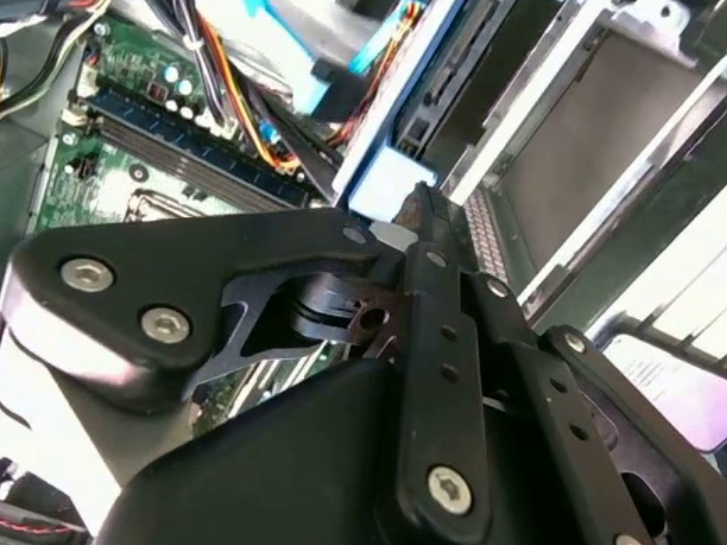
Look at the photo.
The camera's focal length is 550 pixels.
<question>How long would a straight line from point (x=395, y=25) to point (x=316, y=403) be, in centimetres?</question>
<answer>Best guess: 20.4 cm.</answer>
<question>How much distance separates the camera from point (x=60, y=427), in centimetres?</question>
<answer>It's 7.1 cm away.</answer>
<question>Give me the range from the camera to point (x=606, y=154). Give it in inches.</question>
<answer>I'd estimate 9.1 in.</answer>
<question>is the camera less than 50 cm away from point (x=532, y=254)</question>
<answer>yep</answer>
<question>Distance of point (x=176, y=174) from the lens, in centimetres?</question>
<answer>34.2 cm or so.</answer>
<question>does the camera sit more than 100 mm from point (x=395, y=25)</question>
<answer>yep</answer>
